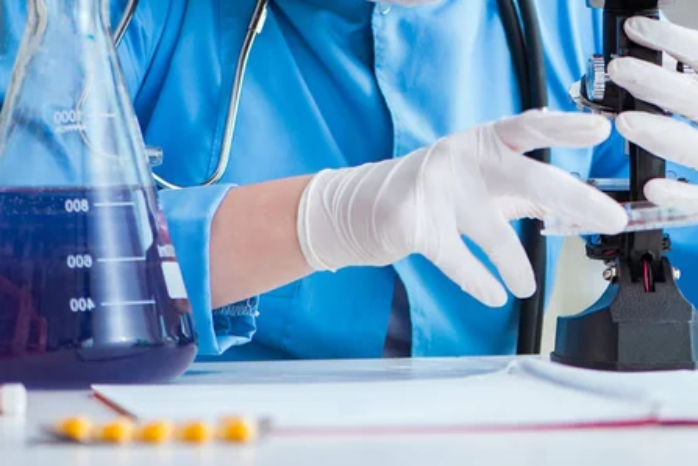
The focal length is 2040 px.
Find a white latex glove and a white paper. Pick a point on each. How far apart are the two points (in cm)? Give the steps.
White latex glove: at (456, 204), depth ≈ 108.2 cm
White paper: at (391, 401), depth ≈ 95.2 cm
Offset across the image ≈ 9.0 cm
Depth offset = 108.2 − 95.2 = 13.0 cm
Straight-line distance = √(offset across the image² + depth offset²) = √(9.0² + 13.0²) = 15.8 cm
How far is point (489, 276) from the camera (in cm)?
110.6
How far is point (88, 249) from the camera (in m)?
0.989
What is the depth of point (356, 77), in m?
1.391
